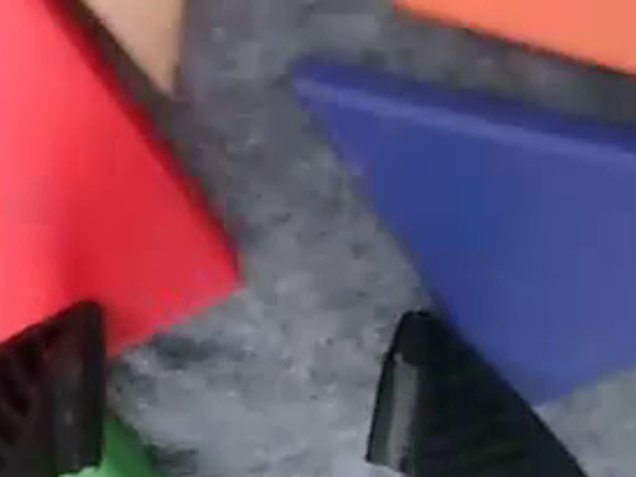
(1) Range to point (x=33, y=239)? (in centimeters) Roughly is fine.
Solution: around 11 centimeters
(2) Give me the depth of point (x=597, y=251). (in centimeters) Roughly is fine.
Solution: around 11 centimeters
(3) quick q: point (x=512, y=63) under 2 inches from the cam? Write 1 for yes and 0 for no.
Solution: 0
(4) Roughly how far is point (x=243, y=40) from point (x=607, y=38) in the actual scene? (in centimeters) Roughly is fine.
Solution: around 3 centimeters
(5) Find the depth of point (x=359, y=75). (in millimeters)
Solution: around 102 millimeters
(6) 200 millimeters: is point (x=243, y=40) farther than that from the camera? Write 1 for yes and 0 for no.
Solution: 0
